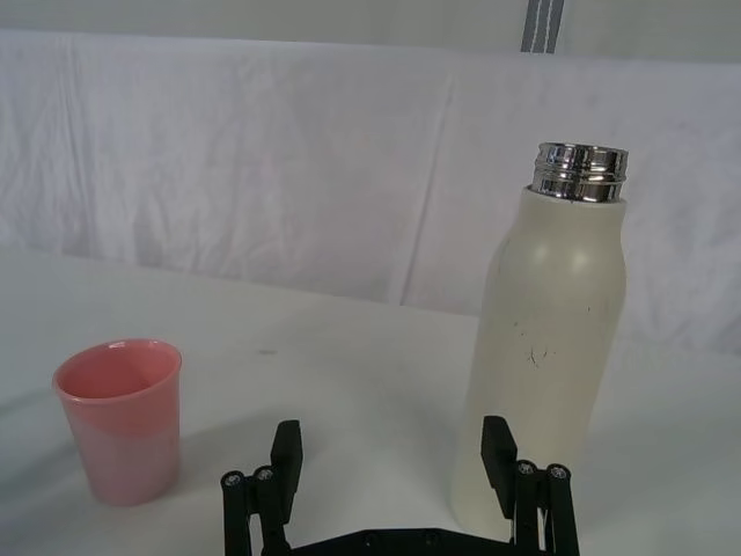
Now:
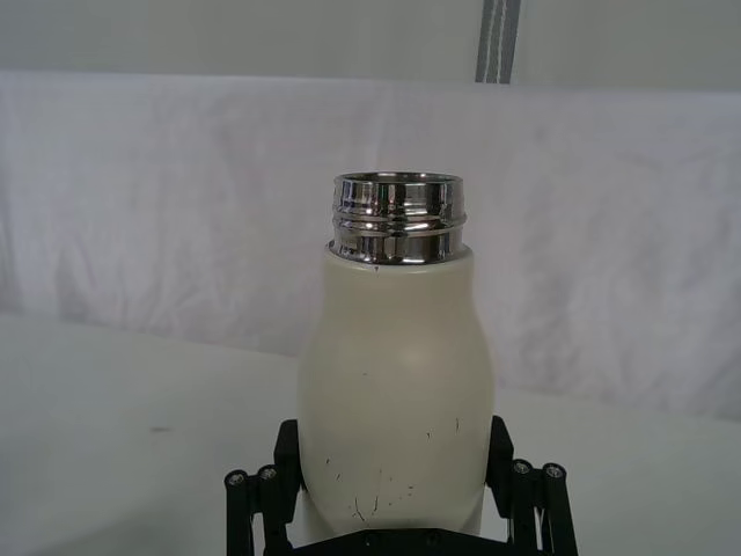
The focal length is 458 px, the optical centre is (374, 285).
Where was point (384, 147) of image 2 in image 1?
[449, 111]
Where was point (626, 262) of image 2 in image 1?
[663, 218]
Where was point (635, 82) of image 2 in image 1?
[674, 51]
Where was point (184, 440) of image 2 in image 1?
[289, 360]
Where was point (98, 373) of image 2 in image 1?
[196, 309]
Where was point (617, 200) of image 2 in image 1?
[658, 162]
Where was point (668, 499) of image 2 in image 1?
[697, 410]
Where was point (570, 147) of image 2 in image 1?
[619, 113]
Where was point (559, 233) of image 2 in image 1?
hidden
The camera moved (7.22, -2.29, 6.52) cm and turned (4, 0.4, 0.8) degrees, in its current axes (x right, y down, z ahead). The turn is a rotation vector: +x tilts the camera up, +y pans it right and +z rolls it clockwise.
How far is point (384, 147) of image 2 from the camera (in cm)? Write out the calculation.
In image 1: (449, 111)
Lens distortion: small
Without the rotation = (449, 111) rotated by (-4, -0.4, -0.8) degrees = (442, 146)
Parallax in x = 442 - 384 = 58 px
Pixels from centre = 442 - 374 = 68 px
Depth = (focal length * move right - pixels from centre * move ahead) / parallax = (458 * 7.22 - 68 * 6.52) / 58 = (3306.76 - 443.36) / 58 = 2863.4 / 58 = 49.4 cm
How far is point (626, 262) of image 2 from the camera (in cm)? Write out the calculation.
In image 1: (663, 218)
Lens distortion: small
Without the rotation = (663, 218) rotated by (-4, -0.4, -0.8) degrees = (656, 247)
Parallax in x = 656 - 626 = 30 px
Pixels from centre = 656 - 374 = 282 px
Depth = (focal length * move right - pixels from centre * move ahead) / parallax = (458 * 7.22 - 282 * 6.52) / 30 = (3306.76 - 1838.64) / 30 = 1468.12 / 30 = 48.9 cm
